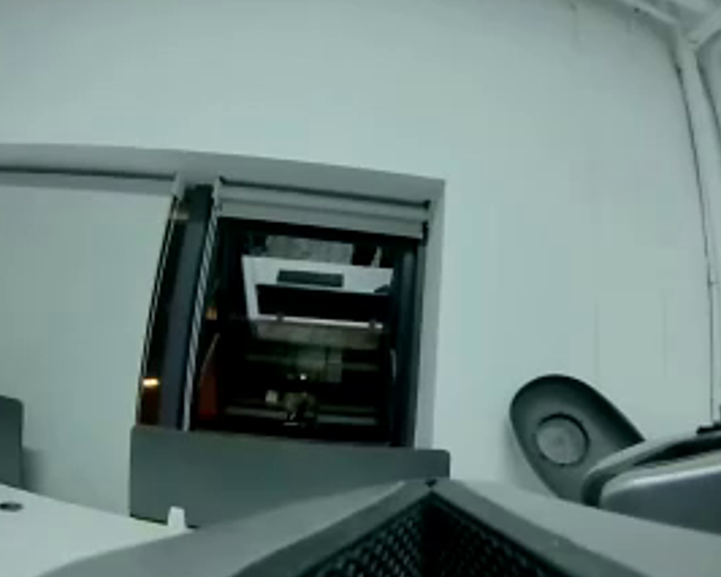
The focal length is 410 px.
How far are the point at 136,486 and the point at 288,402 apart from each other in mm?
794

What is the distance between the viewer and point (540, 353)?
111.8 centimetres

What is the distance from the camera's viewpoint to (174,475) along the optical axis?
3.091 feet

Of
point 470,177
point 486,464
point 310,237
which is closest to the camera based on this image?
point 486,464

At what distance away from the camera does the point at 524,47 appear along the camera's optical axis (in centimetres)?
132.8

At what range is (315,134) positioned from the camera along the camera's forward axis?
46.86 inches

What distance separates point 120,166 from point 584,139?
5.210ft

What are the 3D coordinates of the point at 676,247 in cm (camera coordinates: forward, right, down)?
(122.8, 115.5, -15.2)

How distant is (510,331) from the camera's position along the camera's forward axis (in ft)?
3.679

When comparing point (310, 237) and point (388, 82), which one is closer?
point (388, 82)

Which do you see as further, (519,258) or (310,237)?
(310,237)

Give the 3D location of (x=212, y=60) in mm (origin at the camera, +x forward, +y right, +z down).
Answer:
(1223, -498, -731)

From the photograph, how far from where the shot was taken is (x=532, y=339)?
1122 mm

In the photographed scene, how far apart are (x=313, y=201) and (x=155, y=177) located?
1.742ft

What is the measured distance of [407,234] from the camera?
1.371 meters

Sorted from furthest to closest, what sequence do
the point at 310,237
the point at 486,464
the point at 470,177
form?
1. the point at 310,237
2. the point at 470,177
3. the point at 486,464

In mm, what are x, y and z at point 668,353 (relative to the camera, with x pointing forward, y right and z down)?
(1156, 1050, 233)

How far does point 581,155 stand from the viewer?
1.255 meters

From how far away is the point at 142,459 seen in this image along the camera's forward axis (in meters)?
0.945

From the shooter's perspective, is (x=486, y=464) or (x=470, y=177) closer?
(x=486, y=464)

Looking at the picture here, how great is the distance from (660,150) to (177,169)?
1767 millimetres

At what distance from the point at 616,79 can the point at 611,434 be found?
4.521 feet

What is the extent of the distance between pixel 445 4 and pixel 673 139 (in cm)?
107.9
